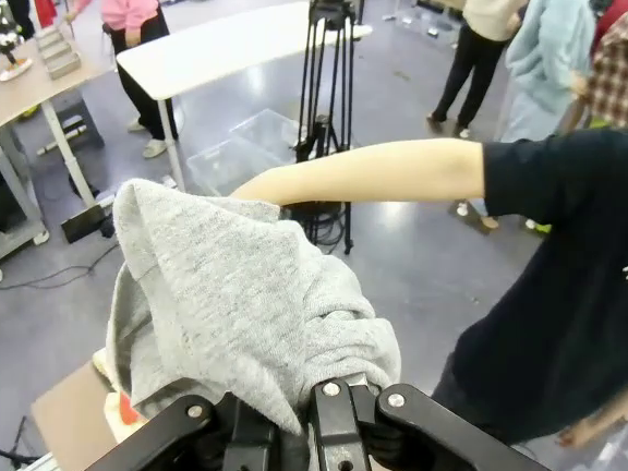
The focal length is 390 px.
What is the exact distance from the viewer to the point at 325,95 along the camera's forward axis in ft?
8.554

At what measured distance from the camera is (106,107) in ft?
9.495

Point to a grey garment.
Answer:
(229, 300)

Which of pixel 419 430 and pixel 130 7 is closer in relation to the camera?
pixel 419 430

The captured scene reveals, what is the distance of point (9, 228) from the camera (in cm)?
182.7

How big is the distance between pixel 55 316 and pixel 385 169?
192.6 centimetres

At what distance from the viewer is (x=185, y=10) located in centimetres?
426.4

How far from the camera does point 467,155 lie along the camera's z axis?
48.4 cm

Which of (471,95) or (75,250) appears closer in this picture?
(75,250)

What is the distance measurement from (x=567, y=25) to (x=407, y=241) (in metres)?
1.366

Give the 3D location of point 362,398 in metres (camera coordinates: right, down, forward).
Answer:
(0.013, 0.042, 0.097)

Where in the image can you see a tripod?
(326, 93)

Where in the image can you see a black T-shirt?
[560,300]

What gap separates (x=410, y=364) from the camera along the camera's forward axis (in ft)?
5.429

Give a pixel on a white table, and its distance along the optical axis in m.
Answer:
(229, 48), 1.659 m

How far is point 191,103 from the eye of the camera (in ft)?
9.692

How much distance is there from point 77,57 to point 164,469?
6.878 ft

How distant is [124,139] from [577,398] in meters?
2.942

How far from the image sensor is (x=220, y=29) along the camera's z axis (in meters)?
1.811

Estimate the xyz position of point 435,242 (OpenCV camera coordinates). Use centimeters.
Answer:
(66.6, 3.7, 211.1)

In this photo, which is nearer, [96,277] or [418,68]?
[96,277]
